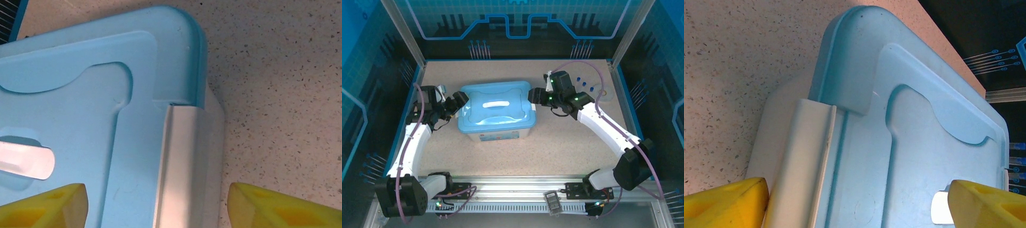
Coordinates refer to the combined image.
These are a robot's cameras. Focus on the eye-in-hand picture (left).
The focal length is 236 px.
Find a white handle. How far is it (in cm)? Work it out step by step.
Location: (18, 158)
Edges: (15, 173), (20, 144)
Size in pixels = sqrt((20 - 15)^2 + (173 - 144)^2) = 29 px
Actual size: about 2.5 cm
Depth = focal length * actual size / size in pixels = 236 * 2.5 / 29 = 20.3 cm
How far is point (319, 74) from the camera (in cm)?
25.6
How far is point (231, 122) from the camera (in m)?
0.29
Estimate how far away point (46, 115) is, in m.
0.20
